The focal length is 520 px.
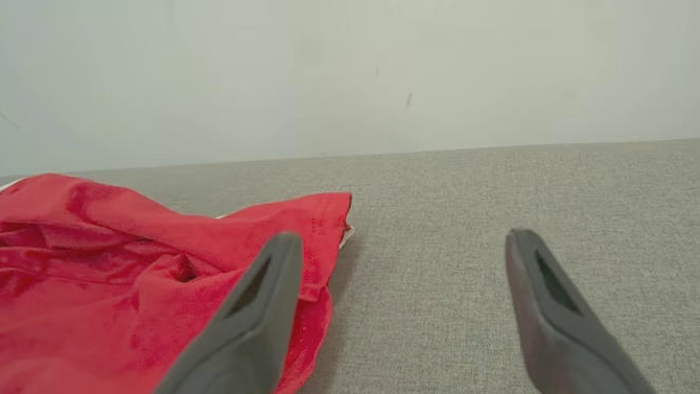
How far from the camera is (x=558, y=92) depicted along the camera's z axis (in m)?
0.552

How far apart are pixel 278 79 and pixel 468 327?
0.475m

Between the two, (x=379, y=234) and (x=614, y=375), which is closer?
(x=614, y=375)

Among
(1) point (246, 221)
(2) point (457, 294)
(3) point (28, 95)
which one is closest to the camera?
(2) point (457, 294)

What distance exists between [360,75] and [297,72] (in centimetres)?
7.8

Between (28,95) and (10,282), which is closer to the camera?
(10,282)

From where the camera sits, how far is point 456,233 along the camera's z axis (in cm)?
31.0

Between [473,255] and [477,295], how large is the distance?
35 millimetres

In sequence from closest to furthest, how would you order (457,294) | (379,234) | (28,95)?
1. (457,294)
2. (379,234)
3. (28,95)

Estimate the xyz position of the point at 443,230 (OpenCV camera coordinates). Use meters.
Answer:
(0.059, 0.020, 0.317)

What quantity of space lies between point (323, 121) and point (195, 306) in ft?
1.412

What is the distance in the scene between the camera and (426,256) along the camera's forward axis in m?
0.295

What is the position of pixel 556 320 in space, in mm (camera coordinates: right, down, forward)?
(34, 20, 80)

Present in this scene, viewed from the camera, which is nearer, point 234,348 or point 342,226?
point 234,348

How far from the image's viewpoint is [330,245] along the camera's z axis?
10.70 inches

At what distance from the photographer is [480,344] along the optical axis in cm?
22.8

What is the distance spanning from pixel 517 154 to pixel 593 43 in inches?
7.96

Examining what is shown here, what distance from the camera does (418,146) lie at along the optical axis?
0.629 meters

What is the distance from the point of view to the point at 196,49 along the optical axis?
65.7 cm

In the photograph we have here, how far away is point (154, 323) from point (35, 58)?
24.40 inches

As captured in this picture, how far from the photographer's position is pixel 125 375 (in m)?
0.235

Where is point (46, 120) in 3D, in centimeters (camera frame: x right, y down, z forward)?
(-41.6, -10.4, 77.2)

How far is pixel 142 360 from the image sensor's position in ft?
0.798
